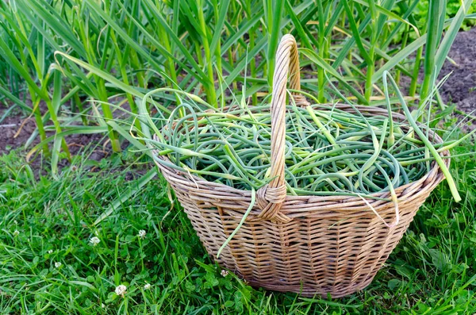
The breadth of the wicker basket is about 40.1 centimeters.
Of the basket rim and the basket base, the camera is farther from the basket base.
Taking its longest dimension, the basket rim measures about 43.8 centimeters.
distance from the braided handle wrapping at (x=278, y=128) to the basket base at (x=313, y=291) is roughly 36.5 centimeters
